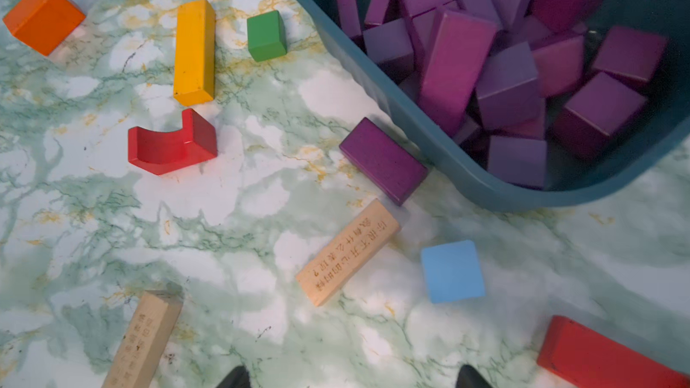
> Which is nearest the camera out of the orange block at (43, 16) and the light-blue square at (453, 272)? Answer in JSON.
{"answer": "light-blue square"}
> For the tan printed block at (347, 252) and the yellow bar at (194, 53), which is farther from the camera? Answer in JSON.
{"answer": "yellow bar"}
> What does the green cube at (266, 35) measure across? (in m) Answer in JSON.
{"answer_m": 0.032}
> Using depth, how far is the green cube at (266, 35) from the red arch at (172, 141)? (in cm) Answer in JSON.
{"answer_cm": 11.2}
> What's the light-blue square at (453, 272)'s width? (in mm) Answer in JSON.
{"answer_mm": 31}
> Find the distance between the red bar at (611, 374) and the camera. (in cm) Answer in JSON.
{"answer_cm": 15.1}
